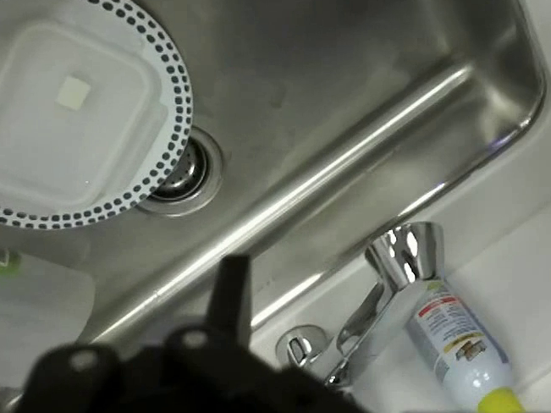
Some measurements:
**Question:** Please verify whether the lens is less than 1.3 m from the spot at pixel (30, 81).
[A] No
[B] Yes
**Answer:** B

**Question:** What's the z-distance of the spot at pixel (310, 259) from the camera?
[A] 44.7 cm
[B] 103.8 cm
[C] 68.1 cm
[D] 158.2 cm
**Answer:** C

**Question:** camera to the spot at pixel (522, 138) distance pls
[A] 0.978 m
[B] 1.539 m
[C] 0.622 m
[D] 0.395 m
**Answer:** C

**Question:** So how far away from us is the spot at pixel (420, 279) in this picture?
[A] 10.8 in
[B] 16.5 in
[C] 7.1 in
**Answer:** B

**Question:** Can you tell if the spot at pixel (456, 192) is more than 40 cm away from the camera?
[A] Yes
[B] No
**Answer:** A

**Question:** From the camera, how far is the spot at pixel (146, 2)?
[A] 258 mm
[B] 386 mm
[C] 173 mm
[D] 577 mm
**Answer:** D

